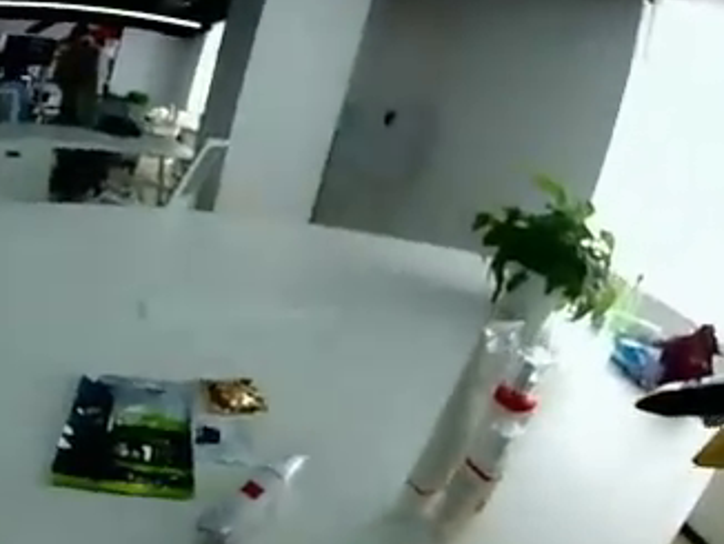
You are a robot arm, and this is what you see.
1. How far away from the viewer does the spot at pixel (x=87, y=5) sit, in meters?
4.594 meters or so.
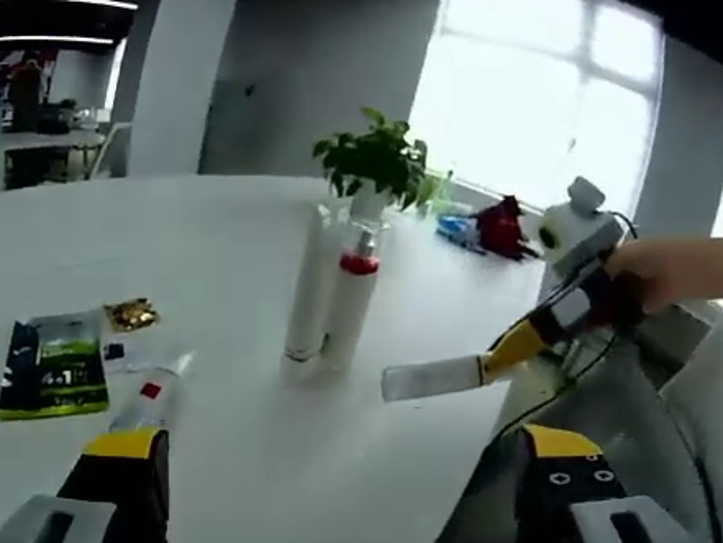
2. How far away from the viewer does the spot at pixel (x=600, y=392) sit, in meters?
0.232 meters or so.
